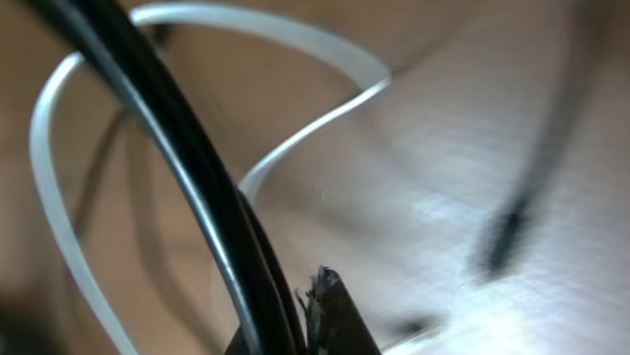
is the camera less than 3.1 cm away from the spot at pixel (315, 354) no
I'd like to know the distance between the spot at pixel (523, 201) and the spot at pixel (409, 240). Measure in cm. A rough figure will do. 5
At what distance from the camera does the spot at pixel (523, 201) appear in cm? A rough figure will do. 17
Which of the spot at pixel (409, 240) or the spot at pixel (90, 122) is the shorter distance from the camera? spot at pixel (409, 240)
Camera distance of the spot at pixel (545, 167) in cm? A rough figure will do. 17
Estimate the real-world distance between the spot at pixel (374, 187) and the spot at pixel (90, 122). Measure in cm. A rough figure will do. 21
What depth does the camera see the spot at pixel (374, 187) at in cm? A rough figure will do. 21
For this image, determine the depth of the spot at pixel (436, 267). Measure in cm. A rough figure will do. 20
